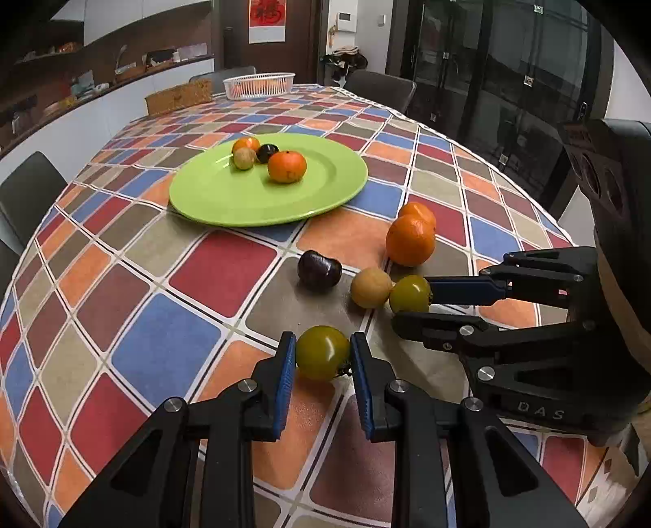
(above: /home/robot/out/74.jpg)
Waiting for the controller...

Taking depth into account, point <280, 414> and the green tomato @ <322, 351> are 0.04 m apart.
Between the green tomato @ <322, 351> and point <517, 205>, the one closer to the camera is the green tomato @ <322, 351>.
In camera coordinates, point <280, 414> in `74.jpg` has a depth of 0.07 m.
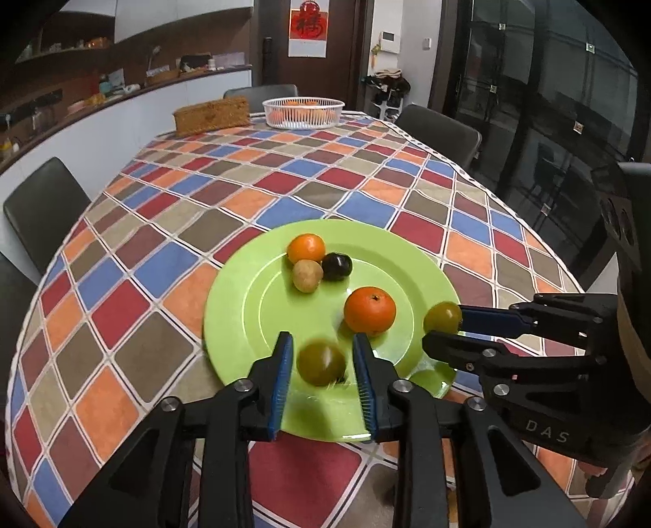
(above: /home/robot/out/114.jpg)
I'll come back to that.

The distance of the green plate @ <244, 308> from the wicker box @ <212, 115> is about 0.74 m.
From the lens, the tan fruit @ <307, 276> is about 0.21 m away.
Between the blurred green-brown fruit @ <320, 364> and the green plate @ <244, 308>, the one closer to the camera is the blurred green-brown fruit.
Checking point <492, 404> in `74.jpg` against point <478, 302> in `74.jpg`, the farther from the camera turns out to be point <478, 302> in `74.jpg`.
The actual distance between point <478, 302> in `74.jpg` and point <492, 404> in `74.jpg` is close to 0.08 m.
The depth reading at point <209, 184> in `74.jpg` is 0.24 m.
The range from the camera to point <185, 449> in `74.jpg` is 0.05 m.
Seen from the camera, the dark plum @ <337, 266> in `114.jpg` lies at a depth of 0.22 m.
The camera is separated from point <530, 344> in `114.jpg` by 0.19 m.
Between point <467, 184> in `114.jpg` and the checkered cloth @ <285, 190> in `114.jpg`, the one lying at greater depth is point <467, 184> in `114.jpg`.
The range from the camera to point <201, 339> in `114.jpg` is 0.19 m.
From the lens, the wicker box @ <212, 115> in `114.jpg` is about 0.61 m away.
